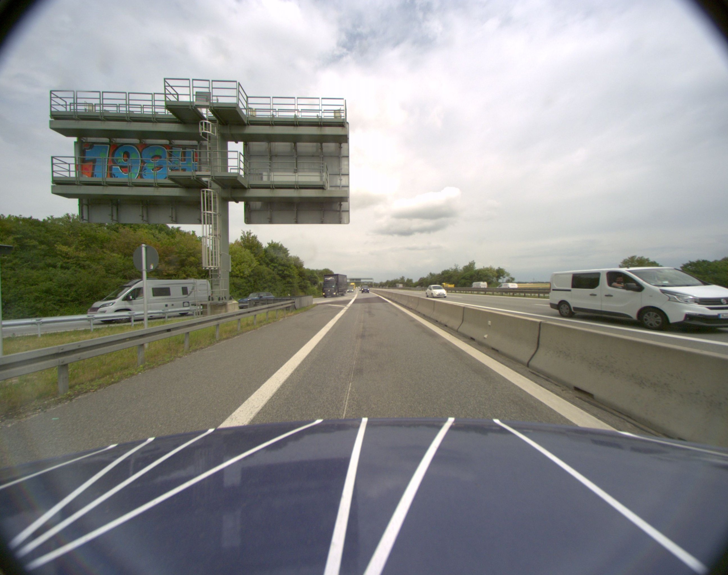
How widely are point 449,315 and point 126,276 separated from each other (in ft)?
94.7

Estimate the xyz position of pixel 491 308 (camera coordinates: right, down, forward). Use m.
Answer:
(8.11, 1.14, 16.44)

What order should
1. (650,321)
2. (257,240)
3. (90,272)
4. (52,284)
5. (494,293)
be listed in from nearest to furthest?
1. (650,321)
2. (52,284)
3. (90,272)
4. (494,293)
5. (257,240)

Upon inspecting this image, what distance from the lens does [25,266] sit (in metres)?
18.4

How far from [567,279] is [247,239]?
3680 centimetres

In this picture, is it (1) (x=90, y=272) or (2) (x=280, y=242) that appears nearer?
(1) (x=90, y=272)

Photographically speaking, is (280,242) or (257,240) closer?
(257,240)

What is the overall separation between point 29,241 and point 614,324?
1405 inches

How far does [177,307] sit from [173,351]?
11911mm

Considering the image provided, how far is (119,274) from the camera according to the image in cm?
2208

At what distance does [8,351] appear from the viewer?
7925mm

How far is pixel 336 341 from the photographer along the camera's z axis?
780cm

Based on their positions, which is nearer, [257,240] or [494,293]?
[494,293]

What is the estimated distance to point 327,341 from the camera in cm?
781

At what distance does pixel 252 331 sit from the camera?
9941mm

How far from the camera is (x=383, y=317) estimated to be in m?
13.5

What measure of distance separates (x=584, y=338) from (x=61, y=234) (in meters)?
34.7

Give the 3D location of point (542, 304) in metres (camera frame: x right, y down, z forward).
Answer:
(8.19, 0.65, 11.80)

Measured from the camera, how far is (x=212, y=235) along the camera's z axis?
12.0 m

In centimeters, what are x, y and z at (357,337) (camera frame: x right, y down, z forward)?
(-25, 153, 825)

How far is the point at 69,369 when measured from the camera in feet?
13.1

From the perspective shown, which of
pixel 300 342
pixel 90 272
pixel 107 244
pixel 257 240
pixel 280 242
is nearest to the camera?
pixel 300 342

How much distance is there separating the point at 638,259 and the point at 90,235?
102 metres
